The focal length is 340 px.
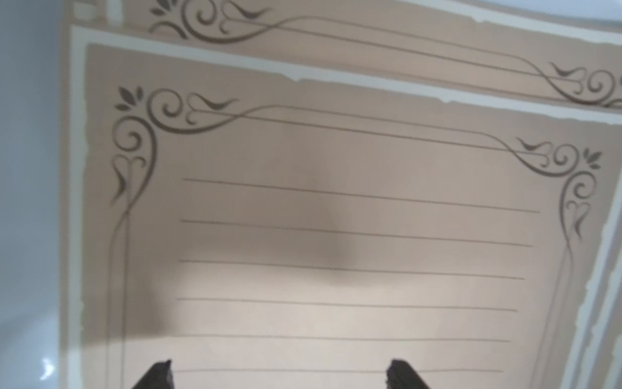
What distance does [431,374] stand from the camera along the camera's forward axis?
0.13 m

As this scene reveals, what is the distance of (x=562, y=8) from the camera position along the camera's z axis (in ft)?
0.37

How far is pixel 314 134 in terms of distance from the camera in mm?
103

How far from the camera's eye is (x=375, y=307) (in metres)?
0.12

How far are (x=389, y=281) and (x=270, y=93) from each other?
0.07 metres

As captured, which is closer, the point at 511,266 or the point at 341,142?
the point at 341,142

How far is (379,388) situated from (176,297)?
79mm

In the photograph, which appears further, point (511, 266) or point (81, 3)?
point (511, 266)

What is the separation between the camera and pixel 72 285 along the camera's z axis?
0.09m

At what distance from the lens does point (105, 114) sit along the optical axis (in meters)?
0.09

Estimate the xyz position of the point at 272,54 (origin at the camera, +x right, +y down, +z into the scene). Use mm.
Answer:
(-12, -38, 96)

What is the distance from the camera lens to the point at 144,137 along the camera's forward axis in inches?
3.61

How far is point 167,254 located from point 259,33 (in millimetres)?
67

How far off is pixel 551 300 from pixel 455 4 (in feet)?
0.35

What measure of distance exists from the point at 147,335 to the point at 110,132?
6.0 centimetres

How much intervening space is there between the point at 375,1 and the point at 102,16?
0.247 ft

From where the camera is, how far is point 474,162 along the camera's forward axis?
118 mm

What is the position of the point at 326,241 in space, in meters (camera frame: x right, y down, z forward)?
(0.004, 0.014, 0.111)

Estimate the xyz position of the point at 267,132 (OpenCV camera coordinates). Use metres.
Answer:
(-0.013, -0.017, 0.100)

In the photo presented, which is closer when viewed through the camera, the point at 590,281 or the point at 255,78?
the point at 255,78

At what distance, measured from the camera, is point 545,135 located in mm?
122

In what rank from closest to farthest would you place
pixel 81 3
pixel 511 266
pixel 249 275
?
pixel 81 3 < pixel 249 275 < pixel 511 266

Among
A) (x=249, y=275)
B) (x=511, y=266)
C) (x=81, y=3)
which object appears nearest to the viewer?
(x=81, y=3)
